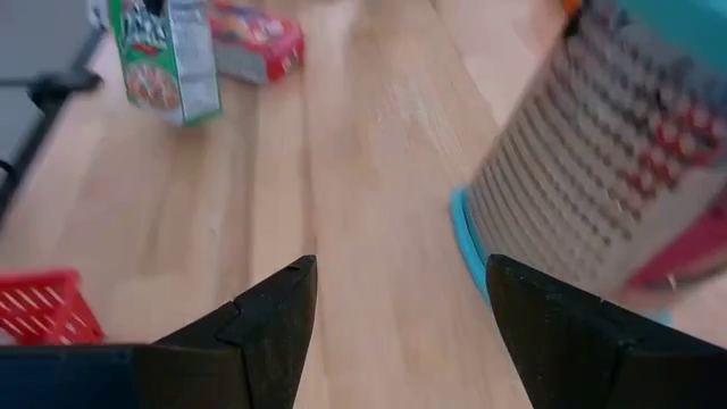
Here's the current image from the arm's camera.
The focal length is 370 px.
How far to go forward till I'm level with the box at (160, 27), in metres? Roughly 0.197 metres ahead of the tips.
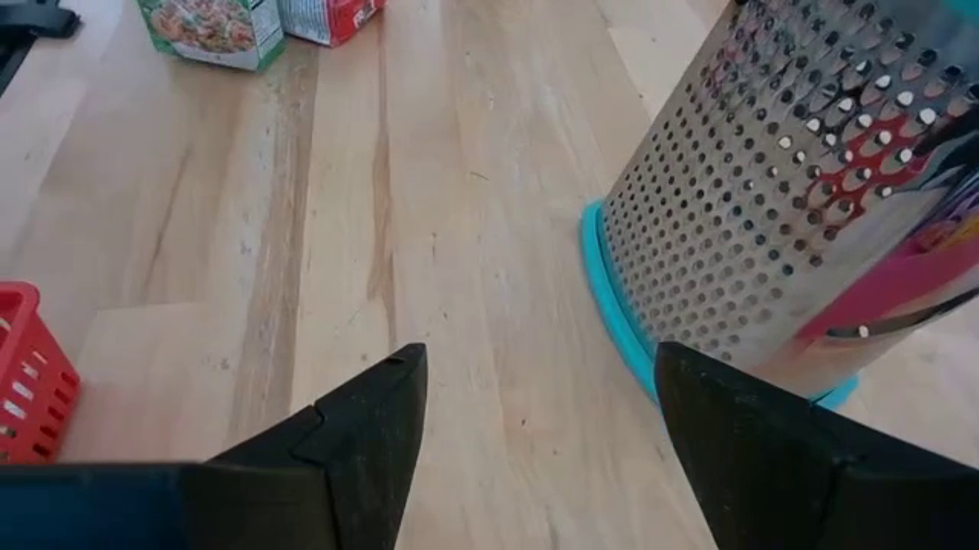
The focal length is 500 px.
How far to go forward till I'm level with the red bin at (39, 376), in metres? Roughly 0.059 metres ahead of the tips.
